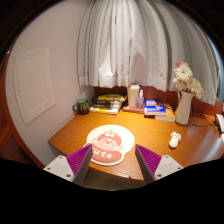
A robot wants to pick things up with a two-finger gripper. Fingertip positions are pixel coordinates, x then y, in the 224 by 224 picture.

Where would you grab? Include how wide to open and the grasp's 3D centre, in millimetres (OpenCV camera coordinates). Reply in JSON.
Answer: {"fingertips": [[167, 136], [178, 145]], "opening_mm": 79, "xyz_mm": [299, 144, 334]}

